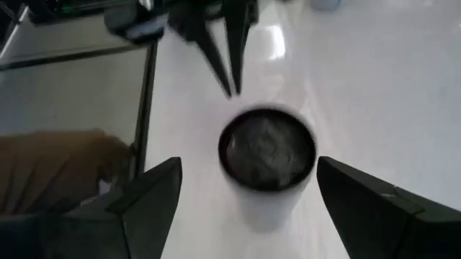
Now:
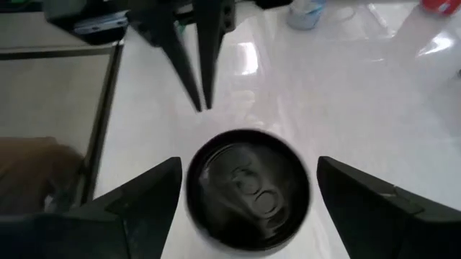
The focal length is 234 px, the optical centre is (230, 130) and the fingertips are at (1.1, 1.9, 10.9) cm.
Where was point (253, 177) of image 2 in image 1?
[271, 143]
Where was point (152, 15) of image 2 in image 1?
[188, 17]
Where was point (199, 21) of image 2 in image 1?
[227, 21]
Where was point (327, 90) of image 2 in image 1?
[353, 68]
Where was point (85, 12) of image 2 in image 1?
[135, 22]
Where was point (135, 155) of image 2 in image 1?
[176, 136]
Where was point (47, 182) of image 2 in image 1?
[100, 167]
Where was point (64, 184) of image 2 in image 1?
[118, 164]
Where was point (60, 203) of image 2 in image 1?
[119, 179]
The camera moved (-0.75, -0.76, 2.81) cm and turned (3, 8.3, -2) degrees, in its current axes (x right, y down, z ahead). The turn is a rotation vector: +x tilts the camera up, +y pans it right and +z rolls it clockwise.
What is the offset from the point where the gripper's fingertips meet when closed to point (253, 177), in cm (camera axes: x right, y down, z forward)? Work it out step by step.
Same point in image 1: (271, 143)
Lens distortion: small
Corrected for the turn = (271, 143) rotated by (-3, -8.3, 2) degrees = (236, 156)
Parallax in y = 156 - 177 = -21 px
Pixels from centre = 156 - 130 = 26 px
Depth = (focal length × move down - pixels from centre × move ahead) / parallax = (234 × (-0.76) - 26 × 2.81) / (-21) = (-177.84 - 73.06) / (-21) = -250.9 / (-21) = 11.9 cm
Right of the camera = (x - centre x) × depth / focal length = (253 - 230) × 11.9 / 234 = 1.2 cm
Down from the camera = (y - centre y) × depth / focal length = (177 - 130) × 11.9 / 234 = 2.4 cm
Offset = (right, down, depth) - fingertips = (1.2, 2.4, 11.9) - (1.1, 1.9, 10.9) = (0.1, 0.5, 1.0) cm
Between the fingers? maybe
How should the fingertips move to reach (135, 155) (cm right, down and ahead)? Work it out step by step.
Same point in image 1: (176, 136)
Lens distortion: small
Corrected for the turn = (176, 136) rotated by (-3, -8.3, 2) degrees = (138, 146)
Parallax in y = 146 - 155 = -9 px, too small to triangulate
Depth by eye ≈ 27.4 cm
Right of the camera = (x - centre x) × depth / focal length = (135 - 230) × 27.4 / 234 = -11.1 cm
Down from the camera = (y - centre y) × depth / focal length = (155 - 130) × 27.4 / 234 = 2.9 cm
Offset = (right, down, depth) - fingertips = (-11.1, 2.9, 27.4) - (1.1, 1.9, 10.9) = (-12.2, 1.0, 16.5) cm
Between the fingers? no
